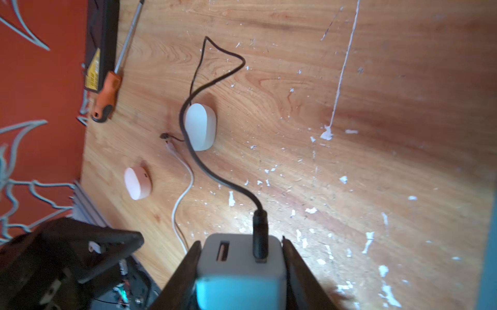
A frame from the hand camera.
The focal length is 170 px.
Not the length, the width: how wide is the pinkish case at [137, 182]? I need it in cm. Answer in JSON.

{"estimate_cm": 4.8}

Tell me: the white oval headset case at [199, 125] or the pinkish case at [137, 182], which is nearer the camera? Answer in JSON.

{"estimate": "white oval headset case"}

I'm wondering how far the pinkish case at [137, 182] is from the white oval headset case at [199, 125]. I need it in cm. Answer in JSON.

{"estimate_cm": 17.3}

